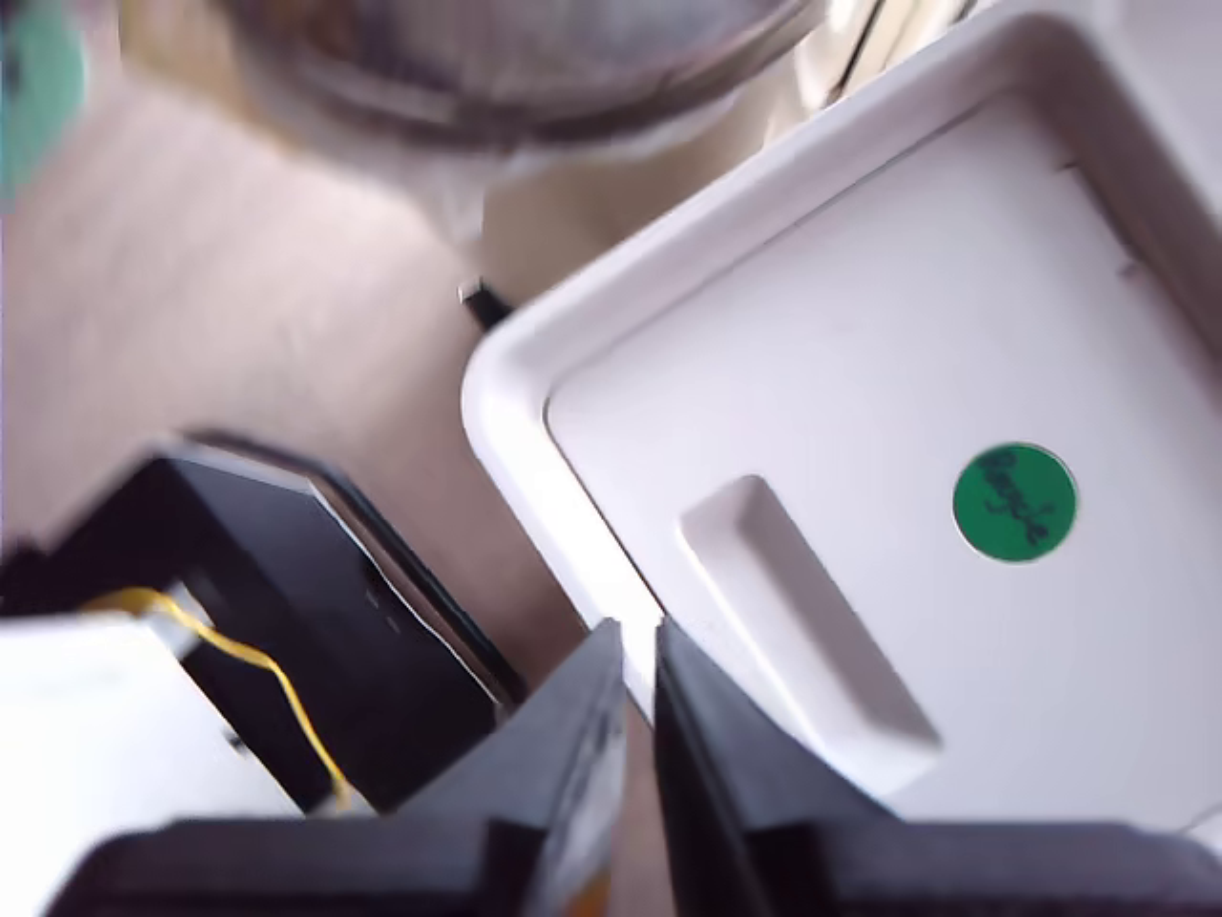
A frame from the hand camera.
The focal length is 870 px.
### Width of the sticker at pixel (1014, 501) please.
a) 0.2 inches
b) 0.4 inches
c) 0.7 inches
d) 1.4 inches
d

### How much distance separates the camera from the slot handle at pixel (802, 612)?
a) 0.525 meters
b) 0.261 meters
b

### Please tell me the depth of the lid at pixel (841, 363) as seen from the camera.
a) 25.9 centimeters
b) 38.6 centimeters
a

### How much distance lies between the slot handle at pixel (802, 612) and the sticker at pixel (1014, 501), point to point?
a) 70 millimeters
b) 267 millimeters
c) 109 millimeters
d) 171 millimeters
a

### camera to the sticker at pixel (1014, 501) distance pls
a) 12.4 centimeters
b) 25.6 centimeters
b

